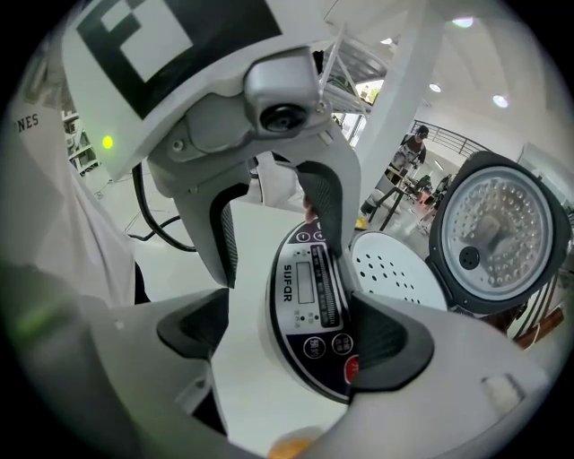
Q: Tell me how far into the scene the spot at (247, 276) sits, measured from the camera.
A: 31.3 cm
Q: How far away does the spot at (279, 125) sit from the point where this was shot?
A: 5.9 cm
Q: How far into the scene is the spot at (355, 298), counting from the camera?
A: 7.7 cm
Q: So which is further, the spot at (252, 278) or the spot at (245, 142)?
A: the spot at (252, 278)
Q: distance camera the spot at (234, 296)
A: 27.0 cm
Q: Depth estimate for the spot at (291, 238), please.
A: 15.7 cm
